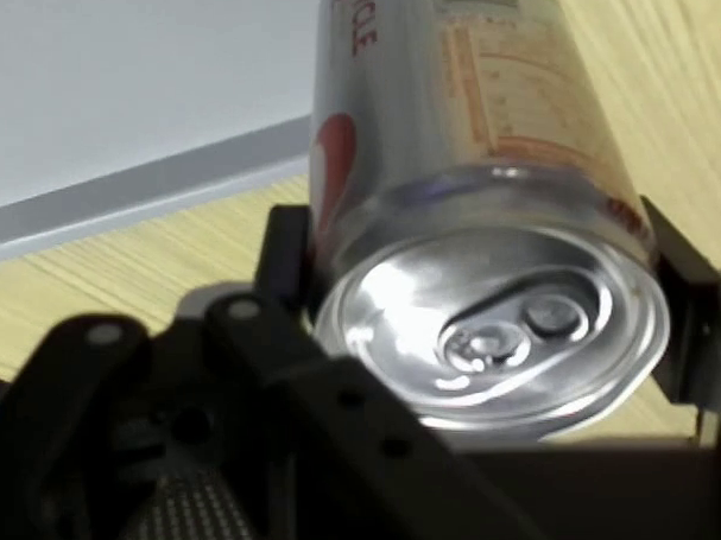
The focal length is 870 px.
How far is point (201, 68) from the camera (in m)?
0.351
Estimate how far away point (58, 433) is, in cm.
9.6
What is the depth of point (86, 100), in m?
0.357
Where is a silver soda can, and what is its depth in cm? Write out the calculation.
Position in the image: (493, 305)
Edges: (314, 243), (606, 126)
Size in the image = sqrt((606 - 314)^2 + (243 - 126)^2) = 315 px
Actual size ≈ 5.3 cm
Distance = focal length * actual size / size in the image = 870 * 5.3 / 315 = 14.6 cm
